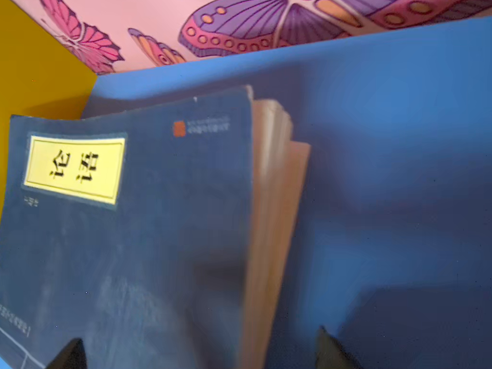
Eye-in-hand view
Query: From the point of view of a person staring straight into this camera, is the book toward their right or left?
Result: right
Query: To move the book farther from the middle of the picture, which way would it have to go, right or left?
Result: left
